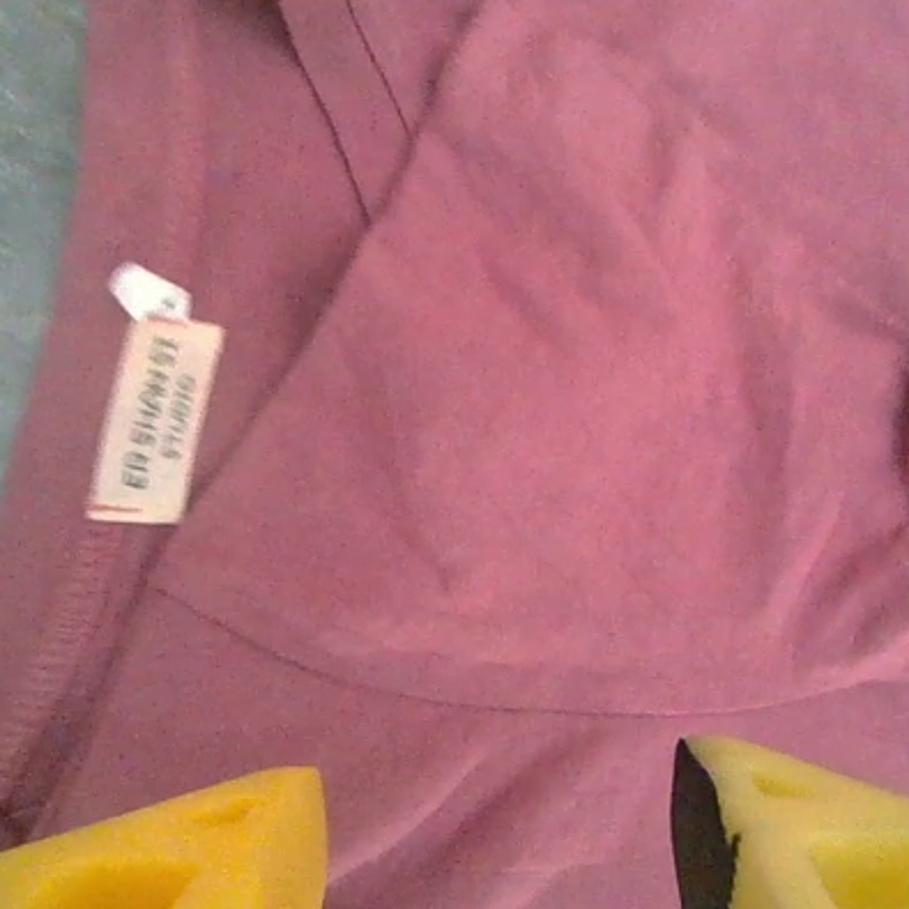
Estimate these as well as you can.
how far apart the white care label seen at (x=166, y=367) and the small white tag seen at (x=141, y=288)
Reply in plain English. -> That's roughly 1.6 cm.
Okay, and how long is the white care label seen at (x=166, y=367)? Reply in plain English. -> Maybe 3.9 cm.
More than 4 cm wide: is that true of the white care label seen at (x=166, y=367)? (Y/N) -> N.
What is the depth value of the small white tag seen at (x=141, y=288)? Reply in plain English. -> About 17.4 cm.
